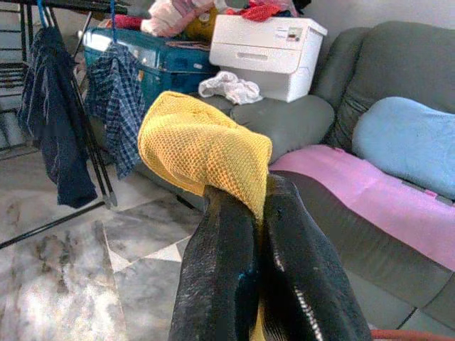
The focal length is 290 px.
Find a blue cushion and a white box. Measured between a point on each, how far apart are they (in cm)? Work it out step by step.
Blue cushion: at (405, 141), depth: about 100.5 cm
White box: at (267, 46), depth: about 101.2 cm
Gap in the image plane: about 59.1 cm
Depth gap = 101.2 - 100.5 = 0.7 cm
Distance = sqrt(gap in the image plane^2 + depth gap^2) = sqrt(59.1^2 + 0.7^2) = 59.1 cm
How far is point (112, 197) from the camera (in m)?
1.247
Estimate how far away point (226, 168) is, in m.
0.074
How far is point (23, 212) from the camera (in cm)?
116.9
